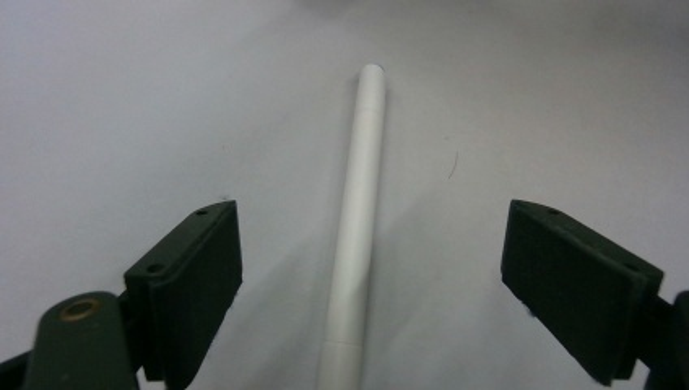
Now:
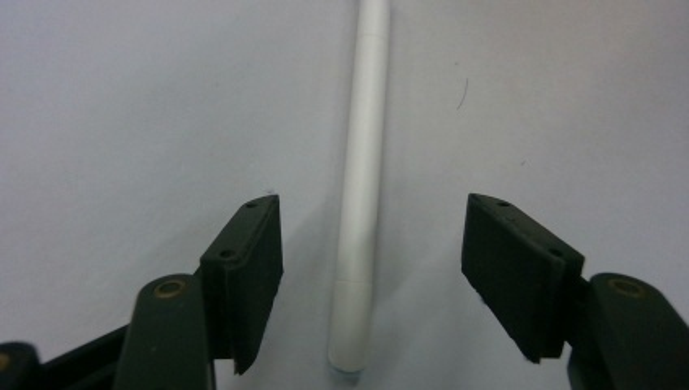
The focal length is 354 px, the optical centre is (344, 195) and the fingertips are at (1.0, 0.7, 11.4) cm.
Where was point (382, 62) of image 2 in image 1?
[377, 134]
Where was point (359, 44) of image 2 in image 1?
[356, 118]
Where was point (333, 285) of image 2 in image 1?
[321, 347]
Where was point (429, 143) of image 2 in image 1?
[422, 208]
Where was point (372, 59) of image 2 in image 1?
[368, 130]
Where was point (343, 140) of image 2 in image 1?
[338, 202]
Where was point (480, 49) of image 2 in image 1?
[468, 126]
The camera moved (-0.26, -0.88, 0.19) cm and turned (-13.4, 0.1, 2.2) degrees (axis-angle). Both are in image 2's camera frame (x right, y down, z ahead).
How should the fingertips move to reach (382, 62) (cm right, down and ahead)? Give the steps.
Match in image 1: (377, 134)
Lens distortion: small
Without the rotation = (377, 134) rotated by (13.4, -0.1, -2.2) degrees = (375, 42)
Shift in y = 42 - 62 = -20 px
Pixels from centre = 42 - 195 = -153 px
Depth = (focal length · move down - pixels from centre · move ahead) / shift = (354 · (-0.88) - (-153) · 0.19) / (-20) = (-311.52 - (-29.07)) / (-20) = -282.45 / (-20) = 14.1 cm
Right of the camera = (x - centre x) · depth / focal length = (382 - 344) · 14.1 / 354 = 1.5 cm
Down from the camera = (y - centre y) · depth / focal length = (62 - 195) · 14.1 / 354 = -5.3 cm
Offset = (right, down, depth) - fingertips = (1.5, -5.3, 14.1) - (1.0, 0.7, 11.4) = (0.5, -6.0, 2.7) cm
If I closed now, would that point be between the fingertips? no
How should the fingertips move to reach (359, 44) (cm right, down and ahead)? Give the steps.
Match in image 1: (356, 118)
Lens distortion: small
Without the rotation = (356, 118) rotated by (13.4, -0.1, -2.2) degrees = (351, 24)
Shift in y = 24 - 44 = -20 px
Pixels from centre = 24 - 195 = -171 px
Depth = (focal length · move down - pixels from centre · move ahead) / shift = (354 · (-0.88) - (-171) · 0.19) / (-20) = (-311.52 - (-32.49)) / (-20) = -279.03 / (-20) = 14.0 cm
Right of the camera = (x - centre x) · depth / focal length = (359 - 344) · 14.0 / 354 = 0.6 cm
Down from the camera = (y - centre y) · depth / focal length = (44 - 195) · 14.0 / 354 = -6.0 cm
Offset = (right, down, depth) - fingertips = (0.6, -6.0, 14.0) - (1.0, 0.7, 11.4) = (-0.4, -6.7, 2.6) cm
If I closed now, would that point be between the fingertips? no
